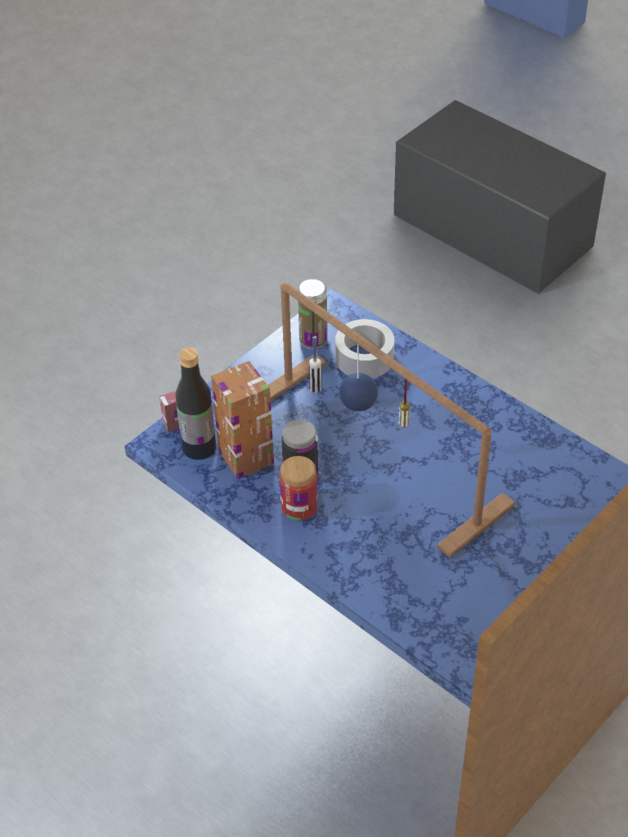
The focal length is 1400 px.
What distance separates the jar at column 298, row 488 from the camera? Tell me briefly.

About 7.5ft from the camera.

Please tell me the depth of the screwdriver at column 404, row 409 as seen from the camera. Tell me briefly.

It's about 7.5ft away.

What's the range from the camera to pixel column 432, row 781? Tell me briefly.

It's about 8.9ft away.

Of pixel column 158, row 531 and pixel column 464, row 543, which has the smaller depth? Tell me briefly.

It's pixel column 464, row 543.

